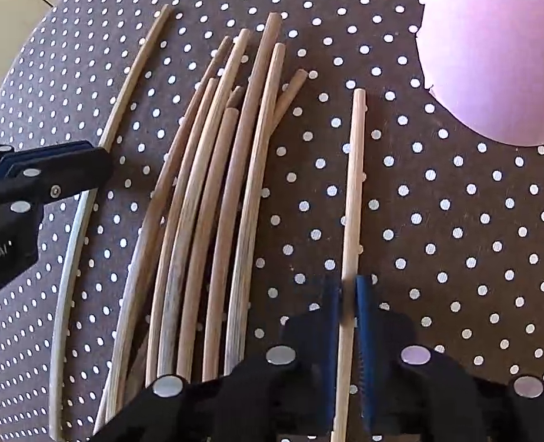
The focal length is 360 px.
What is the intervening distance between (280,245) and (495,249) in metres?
0.069

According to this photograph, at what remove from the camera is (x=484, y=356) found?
9.5cm

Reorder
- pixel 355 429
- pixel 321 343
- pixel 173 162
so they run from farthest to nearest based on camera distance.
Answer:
pixel 173 162 > pixel 355 429 > pixel 321 343

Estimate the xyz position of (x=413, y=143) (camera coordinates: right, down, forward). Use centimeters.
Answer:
(4.4, -2.5, 10.7)

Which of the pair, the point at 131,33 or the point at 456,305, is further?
the point at 131,33

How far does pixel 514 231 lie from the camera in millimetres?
95

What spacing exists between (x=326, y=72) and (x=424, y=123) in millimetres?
38

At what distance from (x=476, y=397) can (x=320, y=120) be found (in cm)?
9.3

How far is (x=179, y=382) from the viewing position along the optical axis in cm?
7.3

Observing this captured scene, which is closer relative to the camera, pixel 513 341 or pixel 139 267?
pixel 513 341

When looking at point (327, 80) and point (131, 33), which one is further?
point (131, 33)

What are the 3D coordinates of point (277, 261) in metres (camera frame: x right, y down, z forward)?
(0.002, 0.013, 0.117)

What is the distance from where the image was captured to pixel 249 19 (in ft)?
0.416

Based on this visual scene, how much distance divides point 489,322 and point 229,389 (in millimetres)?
80

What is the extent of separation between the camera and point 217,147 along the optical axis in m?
0.123

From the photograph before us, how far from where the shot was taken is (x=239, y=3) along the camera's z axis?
0.129m

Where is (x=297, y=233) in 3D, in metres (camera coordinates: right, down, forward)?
(0.008, 0.004, 0.116)

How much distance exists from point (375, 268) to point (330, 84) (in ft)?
0.205

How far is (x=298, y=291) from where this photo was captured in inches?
4.51

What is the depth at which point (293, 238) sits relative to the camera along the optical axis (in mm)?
116

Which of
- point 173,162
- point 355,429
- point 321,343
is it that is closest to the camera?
point 321,343

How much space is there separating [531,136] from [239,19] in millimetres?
116

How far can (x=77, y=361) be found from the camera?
5.56 inches
